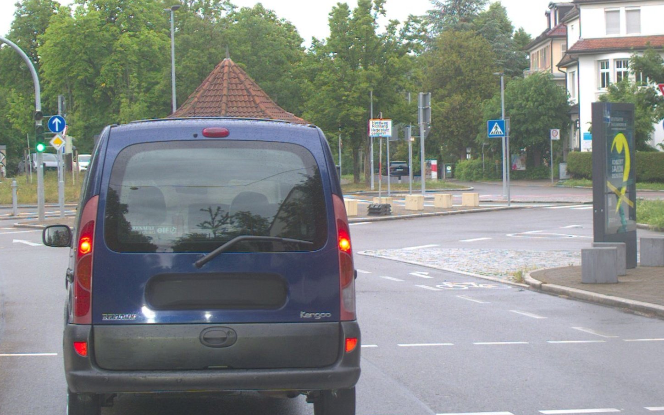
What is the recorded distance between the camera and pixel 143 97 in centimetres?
7801

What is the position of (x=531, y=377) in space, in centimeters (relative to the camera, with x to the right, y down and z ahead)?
(149, 126, 1183)

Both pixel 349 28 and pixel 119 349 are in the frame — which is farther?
pixel 349 28

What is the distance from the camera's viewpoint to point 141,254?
26.1 feet

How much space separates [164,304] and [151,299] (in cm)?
9

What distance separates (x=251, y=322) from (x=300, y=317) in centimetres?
25

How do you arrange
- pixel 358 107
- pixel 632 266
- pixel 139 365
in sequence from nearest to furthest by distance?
pixel 139 365 < pixel 632 266 < pixel 358 107

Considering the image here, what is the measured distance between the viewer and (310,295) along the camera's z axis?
26.5 ft

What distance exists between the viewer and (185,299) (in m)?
8.01

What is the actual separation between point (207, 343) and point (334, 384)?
0.73 metres

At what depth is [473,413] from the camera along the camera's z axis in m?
10.1

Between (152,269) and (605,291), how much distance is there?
11953 mm

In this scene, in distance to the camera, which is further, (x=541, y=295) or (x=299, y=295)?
(x=541, y=295)

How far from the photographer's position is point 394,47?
3013 inches

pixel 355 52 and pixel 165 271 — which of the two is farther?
pixel 355 52

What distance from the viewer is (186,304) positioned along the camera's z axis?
802 cm

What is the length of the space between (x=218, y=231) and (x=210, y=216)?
23cm

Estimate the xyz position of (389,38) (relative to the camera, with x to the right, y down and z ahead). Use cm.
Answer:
(278, -813, 7598)

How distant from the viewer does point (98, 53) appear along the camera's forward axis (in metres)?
79.6

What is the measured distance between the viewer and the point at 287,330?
317 inches

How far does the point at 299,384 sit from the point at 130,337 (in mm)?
899

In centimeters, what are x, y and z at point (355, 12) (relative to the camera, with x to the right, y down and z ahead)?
(113, -927, 7498)

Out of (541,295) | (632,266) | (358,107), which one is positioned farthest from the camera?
(358,107)
